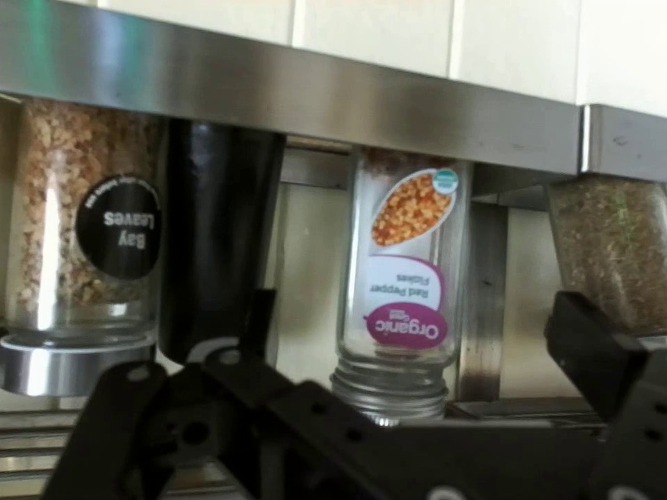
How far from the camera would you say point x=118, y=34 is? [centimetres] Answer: about 12.6 centimetres
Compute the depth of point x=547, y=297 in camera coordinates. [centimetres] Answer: about 27.8 centimetres
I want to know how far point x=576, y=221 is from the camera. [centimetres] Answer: about 19.9 centimetres
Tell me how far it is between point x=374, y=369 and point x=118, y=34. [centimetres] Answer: about 12.5 centimetres
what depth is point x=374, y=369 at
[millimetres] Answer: about 173 millimetres
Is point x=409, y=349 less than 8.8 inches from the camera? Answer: yes
